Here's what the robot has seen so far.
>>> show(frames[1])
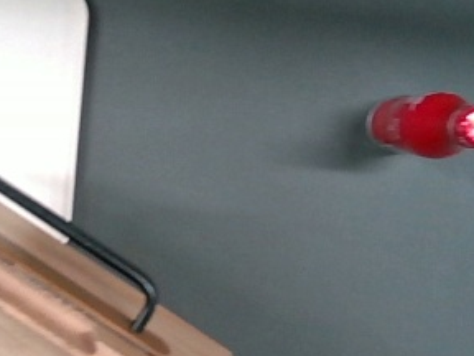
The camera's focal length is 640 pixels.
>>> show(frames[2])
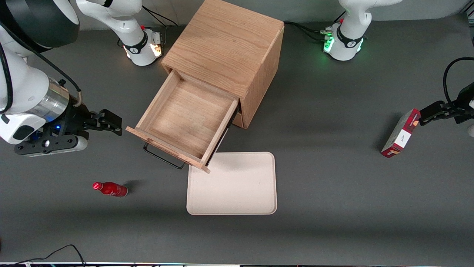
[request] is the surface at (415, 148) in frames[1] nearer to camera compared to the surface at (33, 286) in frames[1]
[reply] No
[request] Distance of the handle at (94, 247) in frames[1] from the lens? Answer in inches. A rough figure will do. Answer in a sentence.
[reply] I'd say 14 inches.
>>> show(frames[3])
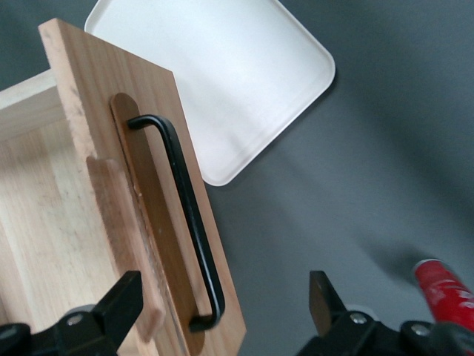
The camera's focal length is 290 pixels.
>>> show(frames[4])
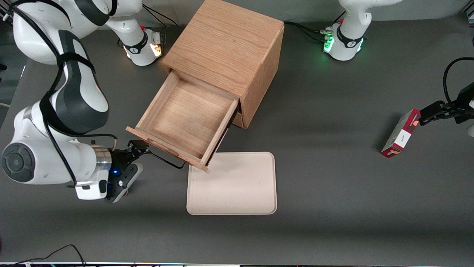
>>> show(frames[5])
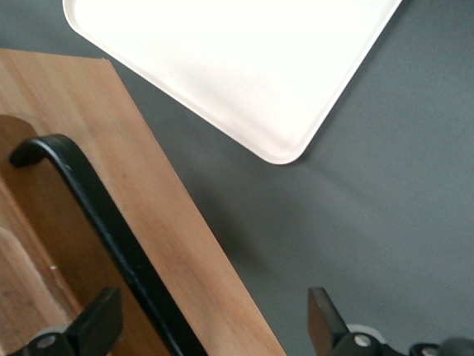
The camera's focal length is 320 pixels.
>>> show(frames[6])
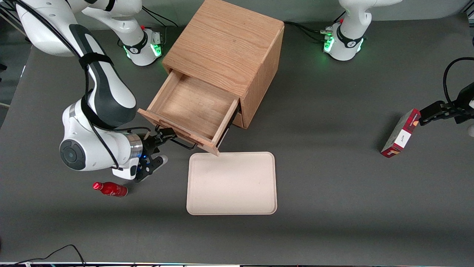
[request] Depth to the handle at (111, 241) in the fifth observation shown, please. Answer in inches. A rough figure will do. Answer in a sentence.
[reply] Its depth is about 6 inches.
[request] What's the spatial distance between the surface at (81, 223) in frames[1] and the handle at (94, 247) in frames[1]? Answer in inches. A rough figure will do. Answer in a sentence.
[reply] I get 11 inches.
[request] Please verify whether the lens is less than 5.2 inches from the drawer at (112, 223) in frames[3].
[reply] No
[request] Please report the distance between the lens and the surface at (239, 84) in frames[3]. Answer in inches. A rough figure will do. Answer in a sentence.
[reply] Its depth is about 18 inches.
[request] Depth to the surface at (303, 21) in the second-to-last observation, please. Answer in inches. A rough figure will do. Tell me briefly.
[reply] About 13 inches from the camera.
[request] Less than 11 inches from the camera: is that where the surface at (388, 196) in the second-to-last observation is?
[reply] No
